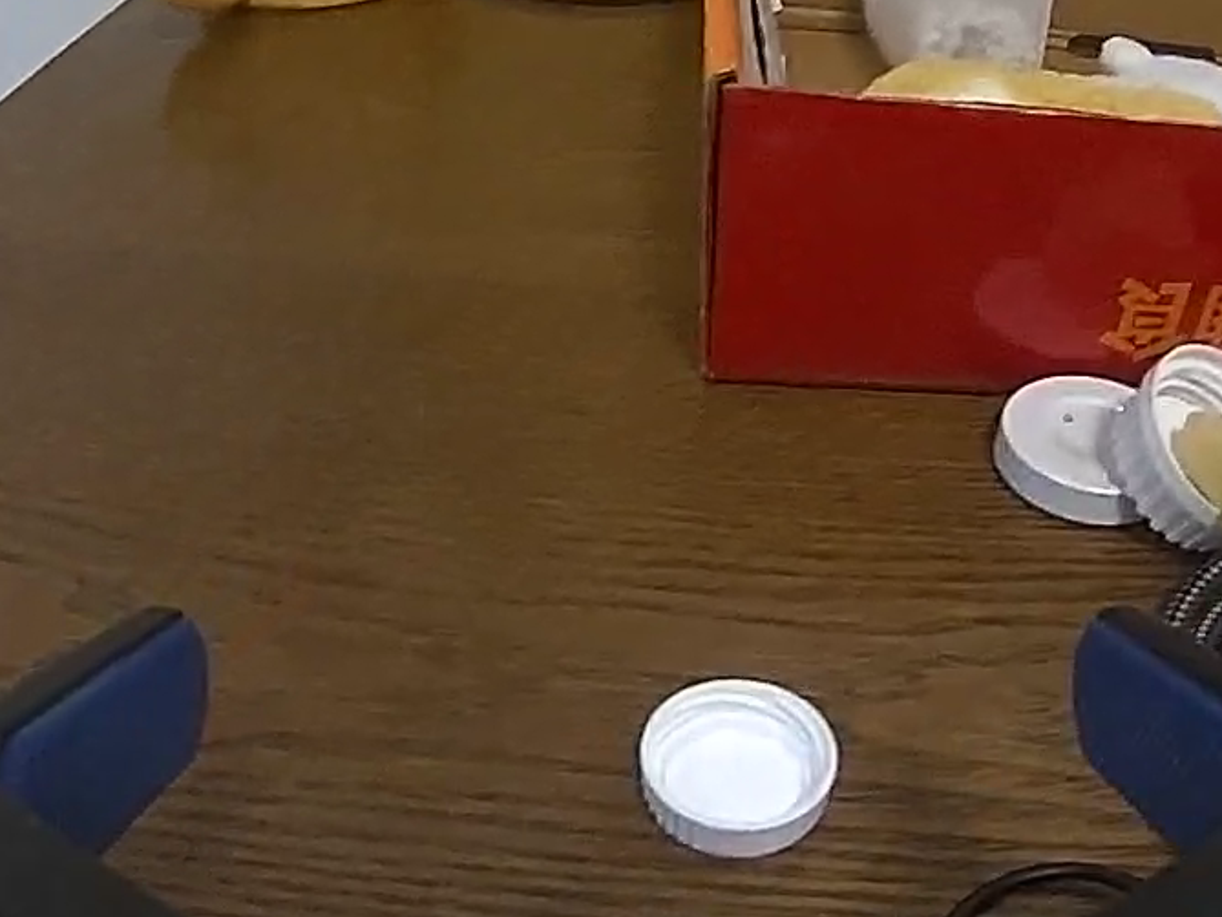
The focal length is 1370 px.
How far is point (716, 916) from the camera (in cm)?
18.4
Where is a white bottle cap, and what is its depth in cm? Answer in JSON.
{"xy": [738, 768], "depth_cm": 19.6}
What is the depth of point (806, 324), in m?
0.287
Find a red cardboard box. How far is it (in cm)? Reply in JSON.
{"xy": [1200, 271], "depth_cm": 27.2}
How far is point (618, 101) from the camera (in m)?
0.428
